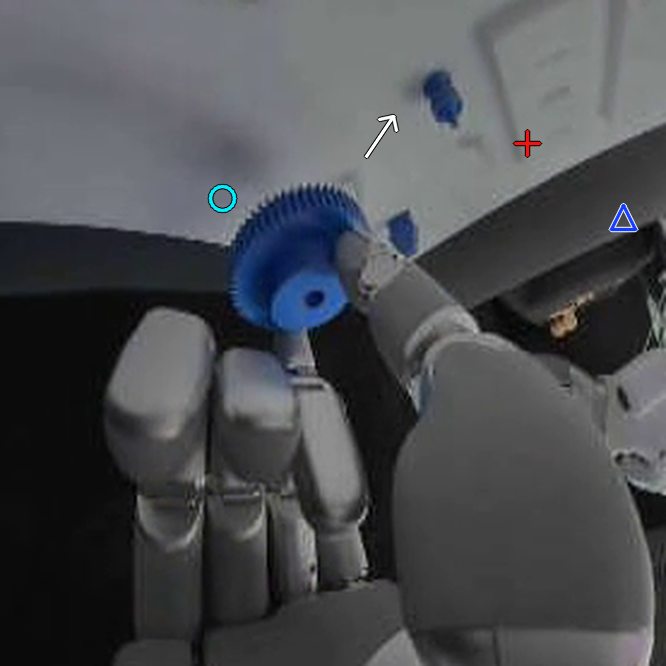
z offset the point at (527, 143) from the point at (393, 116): 1.1 inches
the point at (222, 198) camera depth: 6.3 inches
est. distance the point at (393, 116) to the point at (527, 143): 3.9 inches
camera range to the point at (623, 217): 14.1 inches
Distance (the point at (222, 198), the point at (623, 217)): 21.0 inches
